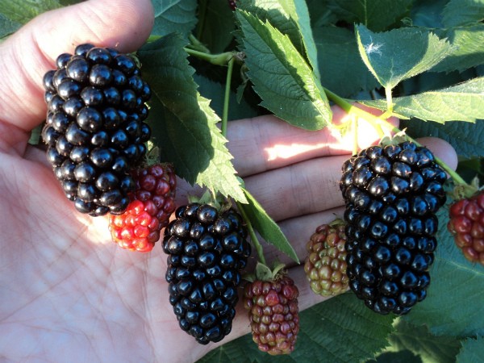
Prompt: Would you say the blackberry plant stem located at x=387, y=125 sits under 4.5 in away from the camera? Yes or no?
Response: No

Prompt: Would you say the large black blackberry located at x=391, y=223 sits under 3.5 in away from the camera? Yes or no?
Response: No

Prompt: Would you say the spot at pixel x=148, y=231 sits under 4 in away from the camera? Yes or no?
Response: No

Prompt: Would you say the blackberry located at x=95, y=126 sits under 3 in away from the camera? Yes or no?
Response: No

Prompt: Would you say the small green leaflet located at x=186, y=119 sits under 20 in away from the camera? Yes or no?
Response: Yes

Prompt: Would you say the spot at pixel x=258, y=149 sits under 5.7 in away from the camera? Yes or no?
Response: No

